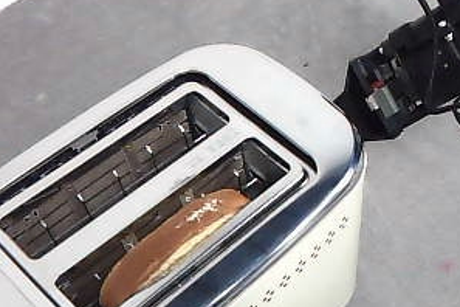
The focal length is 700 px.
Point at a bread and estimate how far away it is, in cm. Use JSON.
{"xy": [202, 217], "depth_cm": 39.0}
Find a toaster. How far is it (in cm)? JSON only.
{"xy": [8, 269], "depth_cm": 37.2}
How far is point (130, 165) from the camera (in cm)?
43.6
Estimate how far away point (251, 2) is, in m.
0.746
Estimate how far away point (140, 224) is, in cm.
39.4
